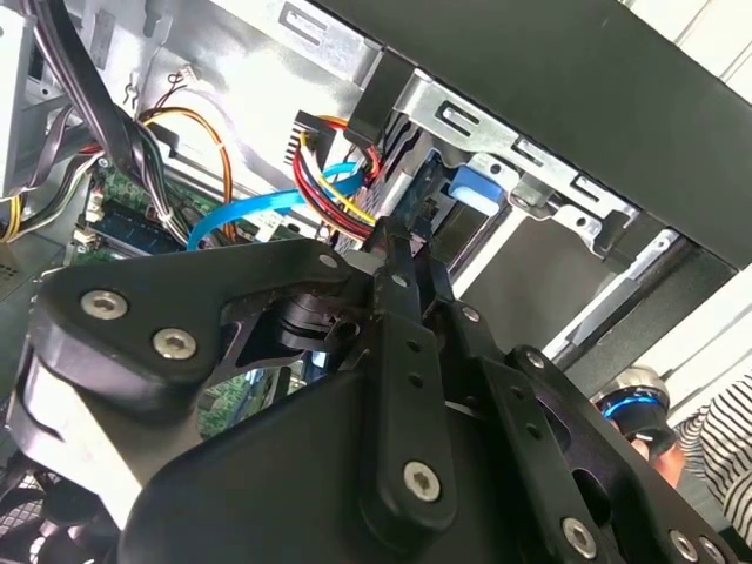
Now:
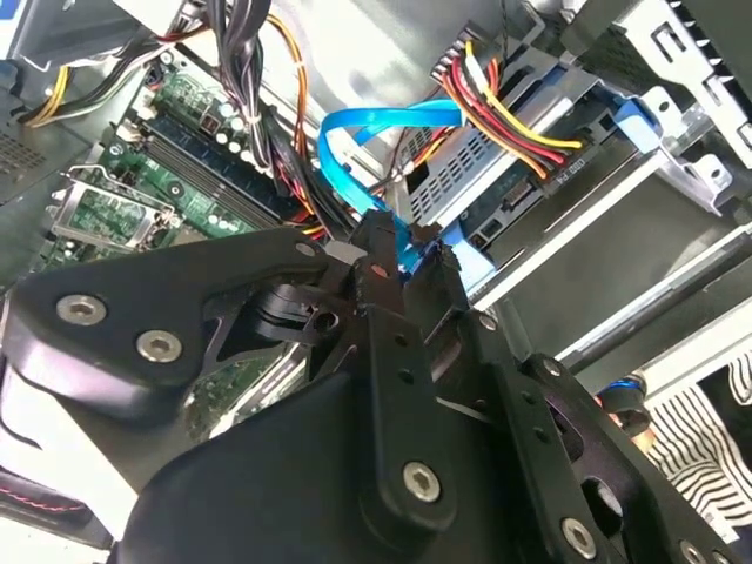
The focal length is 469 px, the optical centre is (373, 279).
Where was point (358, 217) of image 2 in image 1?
hidden
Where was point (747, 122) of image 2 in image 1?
[579, 176]
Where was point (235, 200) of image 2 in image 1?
hidden
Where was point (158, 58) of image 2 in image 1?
[95, 164]
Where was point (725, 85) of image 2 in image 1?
[538, 146]
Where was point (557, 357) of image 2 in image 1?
hidden
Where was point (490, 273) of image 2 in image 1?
hidden
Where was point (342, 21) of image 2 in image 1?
[256, 96]
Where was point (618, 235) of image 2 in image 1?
[548, 271]
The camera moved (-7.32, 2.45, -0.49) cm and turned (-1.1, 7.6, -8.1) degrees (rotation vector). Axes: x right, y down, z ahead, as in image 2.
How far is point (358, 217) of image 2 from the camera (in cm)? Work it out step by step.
Same point in image 1: hidden, so can't triangulate
Depth ≈ 26.8 cm
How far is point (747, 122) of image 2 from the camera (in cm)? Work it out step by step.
Same point in image 1: (579, 176)
Lens distortion: small
With the camera's turn undone = (579, 176) rotated by (1.1, -7.6, 8.1) degrees = (522, 196)
Disparity in x = 522 − 747 = -225 px
Pixels from centre = 522 − 373 = 149 px
Depth = (focal length × move right − pixels from centre × move ahead) / disparity = (469 × (-7.32) − 149 × (-0.49)) / (-225) = (-3433.08 − (-73.01)) / (-225) = -3360.07 / (-225) = 14.9 cm
